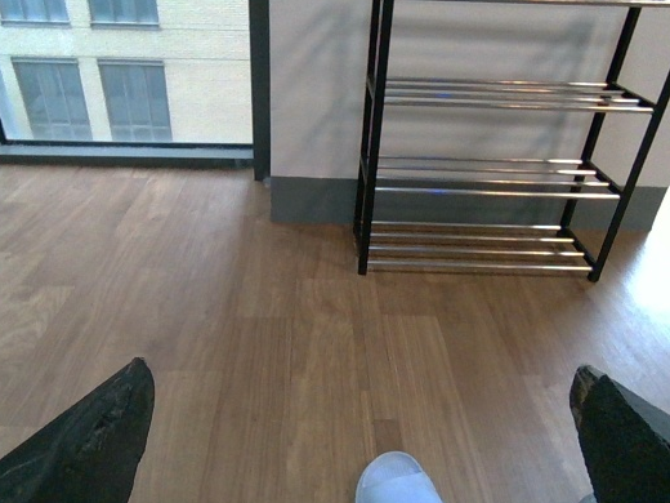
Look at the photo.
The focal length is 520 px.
| depth at pixel [470, 378] | 80.1 centimeters. |
| estimated depth of pixel [214, 267] | 105.0 centimeters. |
| depth of pixel [450, 266] | 108.9 centimeters. |
| real distance pixel [54, 423] to pixel [470, 378] | 78.6 centimeters. |
| pixel [583, 279] distance from lens | 106.6 centimeters. |
| true distance pixel [134, 274] to pixel [450, 266] | 64.7 centimeters. |
